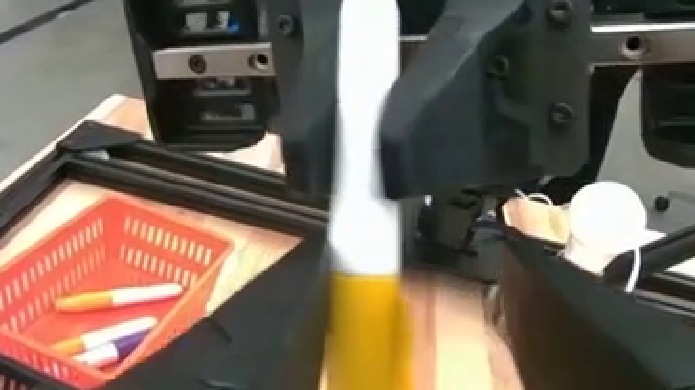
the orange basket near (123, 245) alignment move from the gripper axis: 20 cm left and 18 cm down
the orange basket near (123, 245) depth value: 49 cm
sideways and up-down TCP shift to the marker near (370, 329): 1 cm left and 0 cm down
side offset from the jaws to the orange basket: 20 cm left
